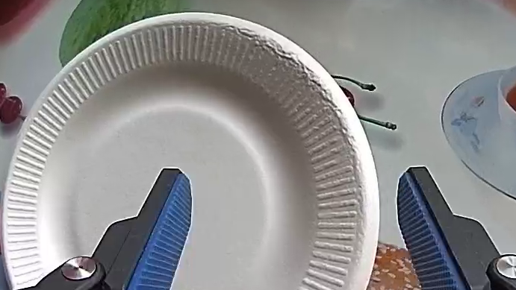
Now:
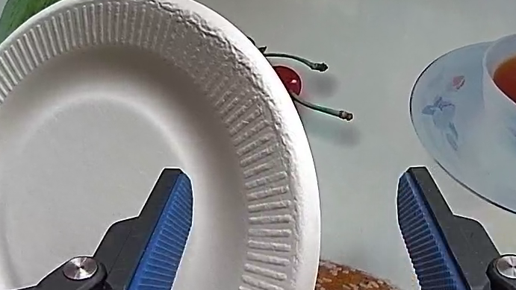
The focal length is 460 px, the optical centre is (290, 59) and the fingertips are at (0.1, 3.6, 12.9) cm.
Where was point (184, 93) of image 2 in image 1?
[258, 104]
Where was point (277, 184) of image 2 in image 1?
[344, 176]
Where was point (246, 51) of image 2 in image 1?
[316, 70]
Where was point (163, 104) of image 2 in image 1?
[239, 113]
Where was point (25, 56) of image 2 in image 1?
[103, 68]
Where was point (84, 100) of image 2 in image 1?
[162, 109]
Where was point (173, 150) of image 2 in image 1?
[249, 152]
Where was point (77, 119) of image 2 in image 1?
[154, 126]
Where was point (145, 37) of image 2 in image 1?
[224, 57]
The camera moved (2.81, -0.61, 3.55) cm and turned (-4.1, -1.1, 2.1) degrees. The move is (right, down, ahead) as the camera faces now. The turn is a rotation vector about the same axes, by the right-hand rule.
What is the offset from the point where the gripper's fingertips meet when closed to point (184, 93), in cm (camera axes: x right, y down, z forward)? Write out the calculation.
Same point in image 1: (258, 104)
Lens distortion: small
With the camera's turn undone = (258, 104) rotated by (4.1, 1.1, -2.1) degrees = (268, 72)
Parallax in x = 268 − 184 = 84 px
Pixels from centre = 268 − 290 = -22 px
Depth = (focal length × move right − pixels from centre × move ahead) ÷ parallax = (460 × 2.81 − (-22) × 3.55) ÷ 84 = (1292.6 − (-78.1)) ÷ 84 = 1370.7 ÷ 84 = 16.3 cm
Right of the camera = (x − centre x) × depth ÷ focal length = (184 − 290) × 16.3 ÷ 460 = -3.8 cm
Down from the camera = (y − centre y) × depth ÷ focal length = (93 − 59) × 16.3 ÷ 460 = 1.2 cm
From the fingertips = (right, down, depth) − fingertips = (-3.8, 1.2, 16.3) − (0.1, 3.6, 12.9) = (-3.9, -2.4, 3.4) cm
Would closing now pinch that exact spot? no
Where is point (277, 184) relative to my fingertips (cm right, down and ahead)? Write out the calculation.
Same point in image 1: (344, 176)
Lens distortion: small
With the camera's turn undone = (344, 176) rotated by (4.1, 1.1, -2.1) degrees = (356, 140)
Parallax in x = 356 − 277 = 79 px
Pixels from centre = 356 − 290 = 66 px
Depth = (focal length × move right − pixels from centre × move ahead) ÷ parallax = (460 × 2.81 − 66 × 3.55) ÷ 79 = (1292.6 − 234.3) ÷ 79 = 1058.3 ÷ 79 = 13.4 cm
Right of the camera ≈ -0.4 cm
Down from the camera ≈ 3.8 cm
From the fingertips = (right, down, depth) − fingertips = (-0.4, 3.8, 13.4) − (0.1, 3.6, 12.9) = (-0.5, 0.2, 0.5) cm
Would closing now pinch that exact spot? yes
